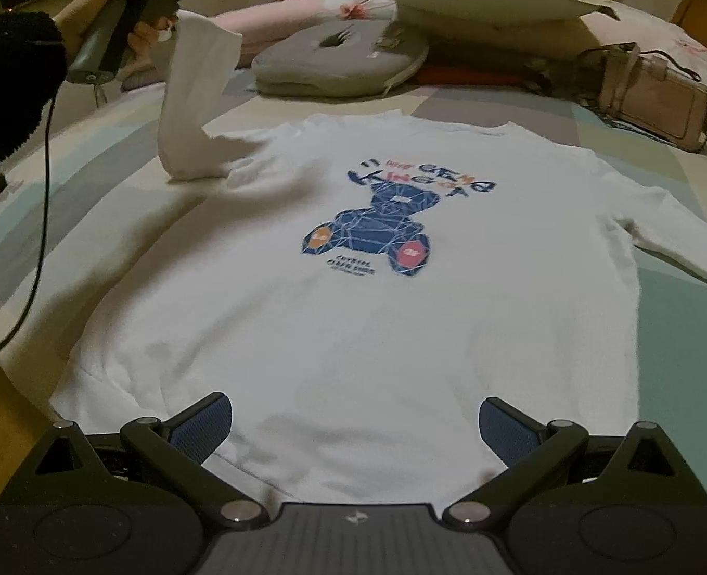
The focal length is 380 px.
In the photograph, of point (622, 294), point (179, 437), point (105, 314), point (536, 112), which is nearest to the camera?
point (179, 437)

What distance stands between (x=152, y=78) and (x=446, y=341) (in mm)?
1398

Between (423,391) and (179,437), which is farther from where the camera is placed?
(423,391)

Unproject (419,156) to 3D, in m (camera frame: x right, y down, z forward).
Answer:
(0.072, -0.145, 0.409)

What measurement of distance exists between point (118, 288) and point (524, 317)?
0.33 m

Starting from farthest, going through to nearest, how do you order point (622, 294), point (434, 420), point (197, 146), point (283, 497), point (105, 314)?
point (197, 146) > point (105, 314) > point (622, 294) > point (434, 420) > point (283, 497)

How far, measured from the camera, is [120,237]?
370 millimetres

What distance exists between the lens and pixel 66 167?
2.054ft

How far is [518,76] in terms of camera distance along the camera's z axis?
2.038ft

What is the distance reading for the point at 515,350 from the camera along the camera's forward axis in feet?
0.72

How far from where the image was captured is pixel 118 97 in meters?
1.12

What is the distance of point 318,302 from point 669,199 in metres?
0.40

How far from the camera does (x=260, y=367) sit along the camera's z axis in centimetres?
22.9

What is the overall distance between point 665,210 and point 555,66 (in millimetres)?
481

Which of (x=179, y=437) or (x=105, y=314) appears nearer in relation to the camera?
(x=179, y=437)

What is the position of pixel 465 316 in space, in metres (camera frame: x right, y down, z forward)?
(0.072, 0.018, 0.241)

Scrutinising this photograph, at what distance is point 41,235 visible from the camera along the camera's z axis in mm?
423

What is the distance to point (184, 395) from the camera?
21.8cm

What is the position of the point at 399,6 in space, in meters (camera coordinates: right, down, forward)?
(0.096, -0.606, 0.671)

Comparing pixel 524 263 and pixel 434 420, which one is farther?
pixel 524 263

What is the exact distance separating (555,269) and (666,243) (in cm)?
13.4

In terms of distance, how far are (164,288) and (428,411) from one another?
8.89 inches

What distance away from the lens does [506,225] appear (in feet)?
1.00
